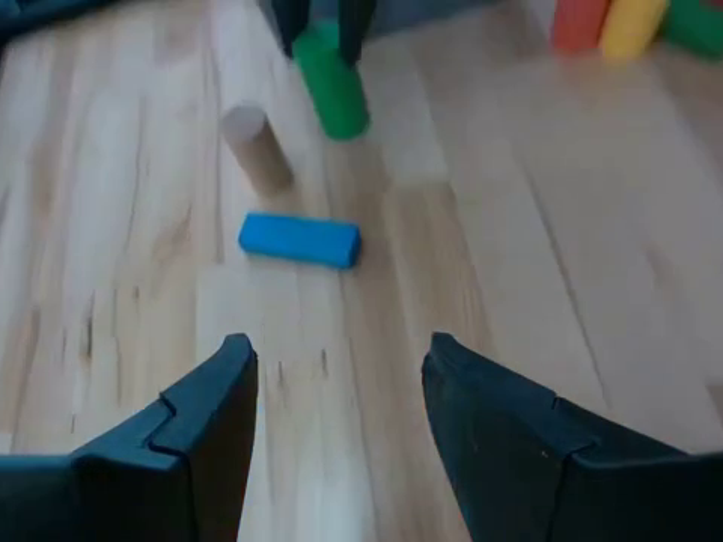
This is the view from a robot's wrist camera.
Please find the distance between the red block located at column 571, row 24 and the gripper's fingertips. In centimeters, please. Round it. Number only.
32
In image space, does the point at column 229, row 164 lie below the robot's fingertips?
nope
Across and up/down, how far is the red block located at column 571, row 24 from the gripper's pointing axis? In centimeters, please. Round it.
right by 17, then up by 10
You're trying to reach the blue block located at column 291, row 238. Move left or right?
left
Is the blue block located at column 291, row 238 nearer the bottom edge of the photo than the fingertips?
nope
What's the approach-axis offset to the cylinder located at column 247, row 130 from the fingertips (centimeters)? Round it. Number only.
21
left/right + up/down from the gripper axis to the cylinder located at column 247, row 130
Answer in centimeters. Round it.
left by 4, then up by 4
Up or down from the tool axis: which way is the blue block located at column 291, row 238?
down
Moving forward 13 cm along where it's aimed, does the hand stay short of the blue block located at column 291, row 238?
yep
